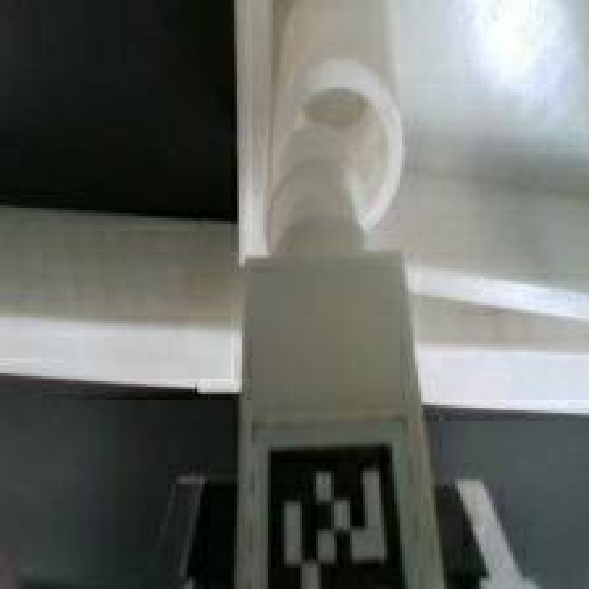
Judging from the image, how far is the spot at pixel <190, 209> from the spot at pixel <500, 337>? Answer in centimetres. Somewhere around 11.3 centimetres.
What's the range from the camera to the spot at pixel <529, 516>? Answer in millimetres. That's 252 millimetres.
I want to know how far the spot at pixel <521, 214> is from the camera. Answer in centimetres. About 13.6 centimetres.
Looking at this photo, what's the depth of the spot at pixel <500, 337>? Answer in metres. Roughly 0.141 metres from the viewpoint.
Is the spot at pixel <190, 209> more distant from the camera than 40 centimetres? no
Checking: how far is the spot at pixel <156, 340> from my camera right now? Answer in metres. Looks like 0.143 metres.
